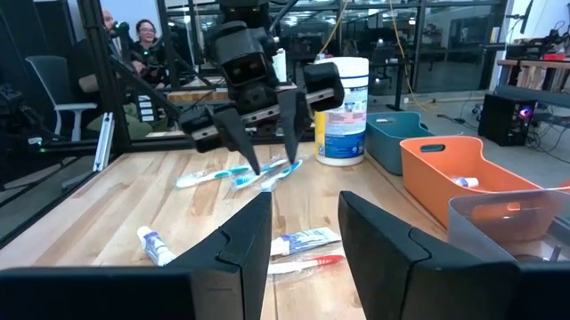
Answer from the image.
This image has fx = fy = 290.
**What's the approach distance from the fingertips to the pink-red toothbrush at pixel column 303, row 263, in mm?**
Around 183 mm.

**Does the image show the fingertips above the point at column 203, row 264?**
Yes.

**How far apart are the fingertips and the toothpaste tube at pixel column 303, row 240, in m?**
Around 0.285 m.

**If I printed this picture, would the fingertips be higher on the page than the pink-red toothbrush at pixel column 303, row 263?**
Yes.

